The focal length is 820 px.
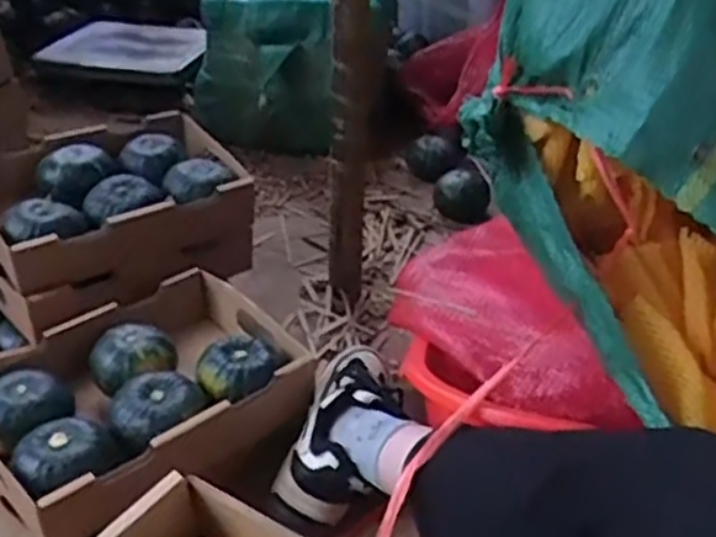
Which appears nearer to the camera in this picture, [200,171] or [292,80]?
[200,171]

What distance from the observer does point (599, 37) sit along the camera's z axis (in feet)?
2.076

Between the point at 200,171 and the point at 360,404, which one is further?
the point at 200,171

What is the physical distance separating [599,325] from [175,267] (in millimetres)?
552

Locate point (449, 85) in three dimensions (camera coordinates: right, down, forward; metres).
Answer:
(0.167, -0.334, 1.495)

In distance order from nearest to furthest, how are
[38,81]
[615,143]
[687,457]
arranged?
[687,457], [615,143], [38,81]

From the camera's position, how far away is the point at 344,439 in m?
0.796

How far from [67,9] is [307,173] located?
0.818 metres

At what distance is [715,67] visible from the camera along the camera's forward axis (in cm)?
60.4

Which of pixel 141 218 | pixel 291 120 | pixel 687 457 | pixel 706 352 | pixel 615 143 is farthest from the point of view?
pixel 291 120

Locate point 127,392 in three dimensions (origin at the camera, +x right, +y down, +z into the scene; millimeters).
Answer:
(-224, 120, 806)

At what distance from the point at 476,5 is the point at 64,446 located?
130.3 cm

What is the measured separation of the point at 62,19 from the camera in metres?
1.856

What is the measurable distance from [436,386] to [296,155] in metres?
0.835

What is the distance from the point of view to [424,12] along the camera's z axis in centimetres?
186.3

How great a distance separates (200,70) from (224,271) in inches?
22.79

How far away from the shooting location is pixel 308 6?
1.327 metres

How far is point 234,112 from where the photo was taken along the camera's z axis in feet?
4.887

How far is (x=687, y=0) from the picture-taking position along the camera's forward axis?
0.628 meters

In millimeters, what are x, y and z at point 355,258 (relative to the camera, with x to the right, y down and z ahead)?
(-3, -14, 1107)

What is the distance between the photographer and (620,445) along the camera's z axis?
0.569 metres

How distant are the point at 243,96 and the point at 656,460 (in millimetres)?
1105
